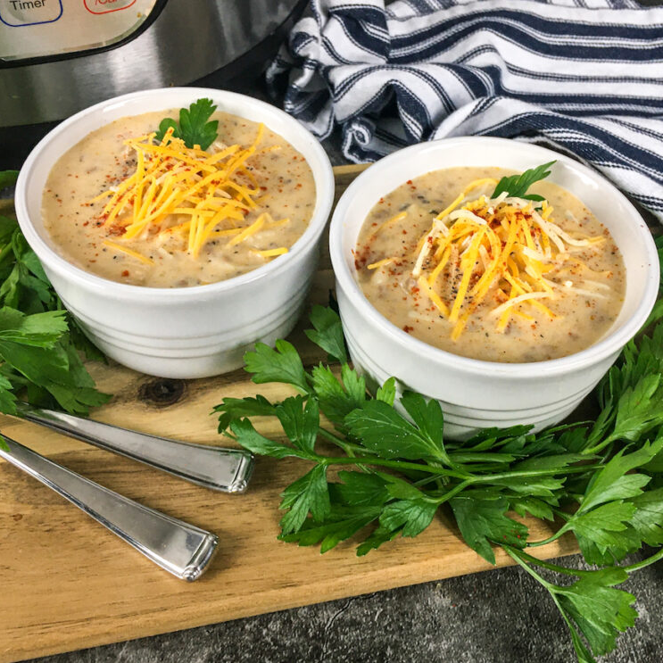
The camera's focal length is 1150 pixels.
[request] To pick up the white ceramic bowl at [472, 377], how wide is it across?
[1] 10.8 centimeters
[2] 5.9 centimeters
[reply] 1
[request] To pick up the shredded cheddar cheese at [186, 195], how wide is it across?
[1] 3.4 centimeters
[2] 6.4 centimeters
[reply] 2
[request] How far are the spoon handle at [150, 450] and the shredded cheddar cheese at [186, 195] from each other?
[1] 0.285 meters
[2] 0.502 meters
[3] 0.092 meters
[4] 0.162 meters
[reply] 3
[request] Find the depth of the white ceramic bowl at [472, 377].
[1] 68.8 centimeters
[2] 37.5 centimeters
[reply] 2
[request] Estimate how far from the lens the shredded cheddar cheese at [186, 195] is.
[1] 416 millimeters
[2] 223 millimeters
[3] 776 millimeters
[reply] 1
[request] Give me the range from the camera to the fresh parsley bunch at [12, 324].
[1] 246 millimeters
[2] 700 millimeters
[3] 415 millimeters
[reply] 3
